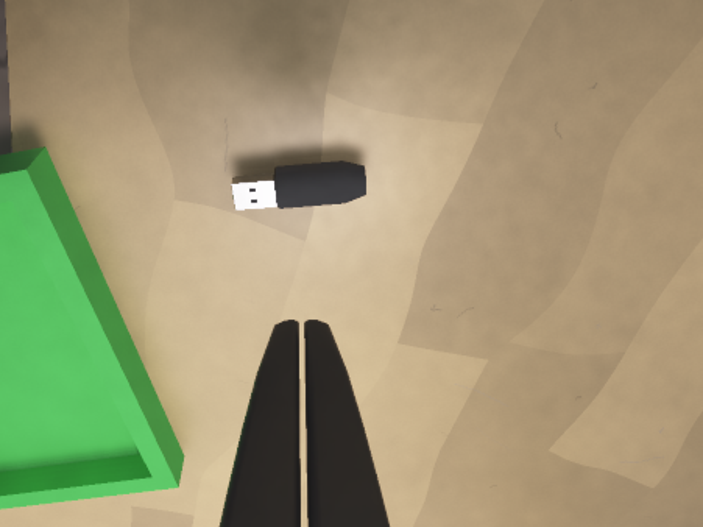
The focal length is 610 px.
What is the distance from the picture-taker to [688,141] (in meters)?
0.181

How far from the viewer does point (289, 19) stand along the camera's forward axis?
15.3 centimetres

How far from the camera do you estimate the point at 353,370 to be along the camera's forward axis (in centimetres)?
22.0

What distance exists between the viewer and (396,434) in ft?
0.788

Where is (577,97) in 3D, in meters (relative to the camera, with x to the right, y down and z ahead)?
(0.059, -0.044, 0.171)

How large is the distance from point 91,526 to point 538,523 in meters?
0.199

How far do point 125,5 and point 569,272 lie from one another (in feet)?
0.495

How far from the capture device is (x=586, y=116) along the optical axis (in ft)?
0.571

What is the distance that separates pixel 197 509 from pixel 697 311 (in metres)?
0.207

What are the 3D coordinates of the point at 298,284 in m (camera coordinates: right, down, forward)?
(-0.017, 0.007, 0.197)

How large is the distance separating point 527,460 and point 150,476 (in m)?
0.149

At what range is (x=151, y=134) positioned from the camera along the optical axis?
16.6 cm

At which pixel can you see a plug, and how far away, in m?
(301, 186), 0.166 m

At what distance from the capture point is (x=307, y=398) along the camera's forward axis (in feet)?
0.375

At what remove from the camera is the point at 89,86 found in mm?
157
